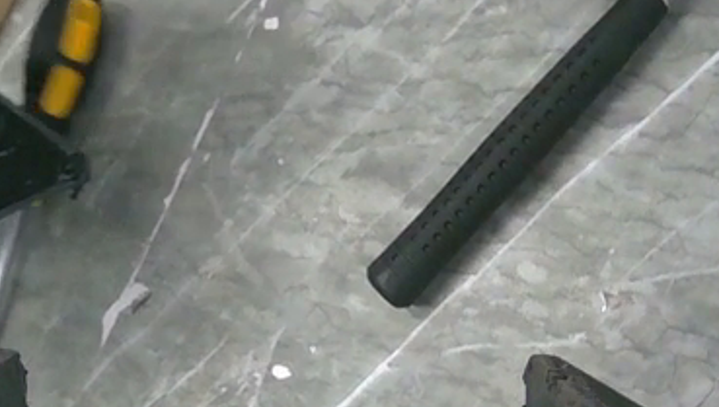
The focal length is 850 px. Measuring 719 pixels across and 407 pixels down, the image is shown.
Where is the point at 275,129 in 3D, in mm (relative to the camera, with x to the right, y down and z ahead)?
(-34, -29, 339)

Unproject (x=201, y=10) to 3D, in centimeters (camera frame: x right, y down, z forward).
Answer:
(-6.9, -8.3, 37.1)

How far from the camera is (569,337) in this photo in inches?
10.59

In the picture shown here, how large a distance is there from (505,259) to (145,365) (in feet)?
0.504

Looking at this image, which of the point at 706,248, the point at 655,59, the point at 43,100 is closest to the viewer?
the point at 706,248

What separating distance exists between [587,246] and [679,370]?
47 millimetres

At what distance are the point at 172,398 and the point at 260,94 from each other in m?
0.127

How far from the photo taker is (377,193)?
1.021 ft

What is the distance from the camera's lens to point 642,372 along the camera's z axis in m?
0.257

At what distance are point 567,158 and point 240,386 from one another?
0.474ft

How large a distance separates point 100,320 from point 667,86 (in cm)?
23.9

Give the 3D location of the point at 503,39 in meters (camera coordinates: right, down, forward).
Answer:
(0.050, -0.057, 0.305)

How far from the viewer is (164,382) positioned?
0.331 metres

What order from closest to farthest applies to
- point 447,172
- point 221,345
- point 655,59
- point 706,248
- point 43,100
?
point 706,248 → point 655,59 → point 447,172 → point 221,345 → point 43,100

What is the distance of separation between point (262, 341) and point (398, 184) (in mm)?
78

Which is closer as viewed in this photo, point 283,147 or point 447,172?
point 447,172

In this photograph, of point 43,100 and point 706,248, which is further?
point 43,100

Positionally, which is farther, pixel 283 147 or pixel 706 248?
pixel 283 147

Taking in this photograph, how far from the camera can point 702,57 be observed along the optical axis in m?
0.274

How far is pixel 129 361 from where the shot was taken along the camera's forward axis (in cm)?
34.2

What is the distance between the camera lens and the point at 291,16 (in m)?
0.349

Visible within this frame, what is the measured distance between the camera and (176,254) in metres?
0.344

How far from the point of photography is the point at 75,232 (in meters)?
0.373
